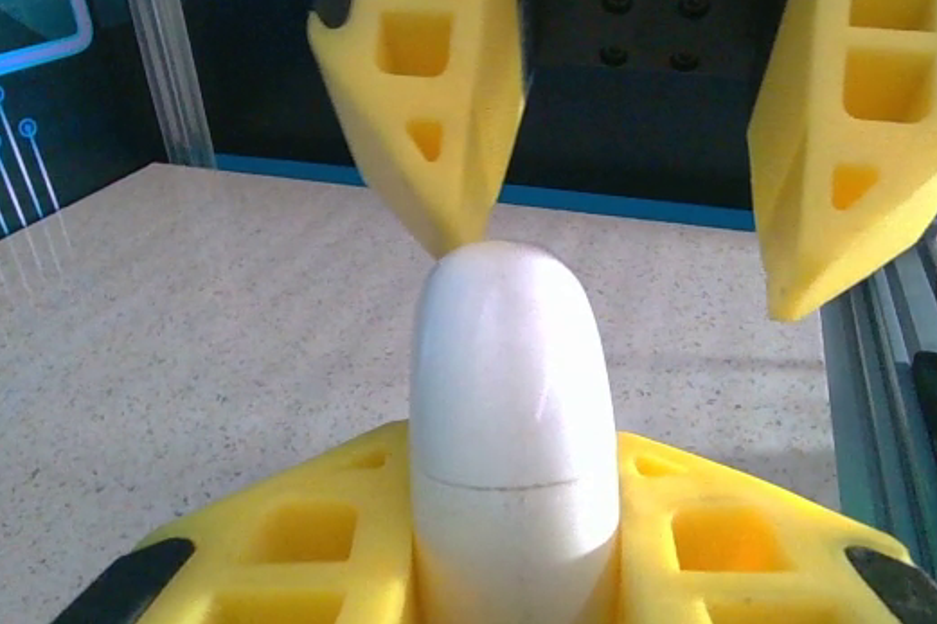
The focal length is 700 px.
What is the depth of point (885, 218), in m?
0.08
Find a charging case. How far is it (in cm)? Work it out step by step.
Pixel: (511, 396)
Opposite edges: (411, 447), (616, 439)
Size in pixels = sqrt((616 - 411)^2 + (447 - 439)^2) = 205 px
Physical size ≈ 1.9 cm
Distance = focal length * physical size / size in pixels = 700 * 1.9 / 205 = 6.5 cm
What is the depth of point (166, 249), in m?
0.61
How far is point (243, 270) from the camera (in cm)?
57.7
